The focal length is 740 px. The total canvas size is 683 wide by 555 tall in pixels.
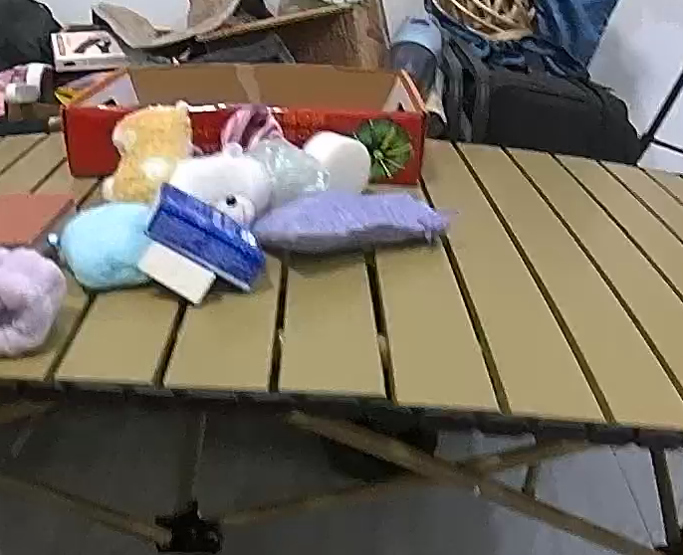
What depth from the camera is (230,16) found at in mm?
1017

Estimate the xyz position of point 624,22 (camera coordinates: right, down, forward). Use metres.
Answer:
(0.577, -0.534, 1.363)

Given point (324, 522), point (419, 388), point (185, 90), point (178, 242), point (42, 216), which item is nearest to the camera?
point (419, 388)

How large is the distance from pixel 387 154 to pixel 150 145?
22.7 cm

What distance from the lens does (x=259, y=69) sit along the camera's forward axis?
86.2 cm

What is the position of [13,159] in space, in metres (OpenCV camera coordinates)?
(-0.352, -0.143, 0.756)

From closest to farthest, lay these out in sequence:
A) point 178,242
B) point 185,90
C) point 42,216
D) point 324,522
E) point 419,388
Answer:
point 419,388 < point 178,242 < point 42,216 < point 185,90 < point 324,522

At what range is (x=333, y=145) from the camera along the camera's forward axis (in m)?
0.607

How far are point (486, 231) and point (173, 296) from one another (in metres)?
0.271

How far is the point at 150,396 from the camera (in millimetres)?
364

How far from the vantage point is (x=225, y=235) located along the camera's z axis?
45.1 centimetres

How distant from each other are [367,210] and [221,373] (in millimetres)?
199

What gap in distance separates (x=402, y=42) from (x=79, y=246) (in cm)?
68.4

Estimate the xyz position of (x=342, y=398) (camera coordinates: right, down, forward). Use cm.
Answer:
(0.1, 6.0, 36.7)

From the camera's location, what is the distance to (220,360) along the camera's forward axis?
393 mm

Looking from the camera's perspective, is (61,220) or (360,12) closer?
(61,220)

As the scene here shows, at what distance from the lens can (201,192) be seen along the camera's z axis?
51.5cm

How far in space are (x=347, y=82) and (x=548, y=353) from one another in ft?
1.734

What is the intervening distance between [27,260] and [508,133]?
78.7 centimetres

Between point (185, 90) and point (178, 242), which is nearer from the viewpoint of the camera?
point (178, 242)

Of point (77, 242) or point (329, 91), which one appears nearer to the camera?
point (77, 242)

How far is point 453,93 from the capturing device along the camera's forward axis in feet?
2.816

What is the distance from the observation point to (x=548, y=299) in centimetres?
49.7
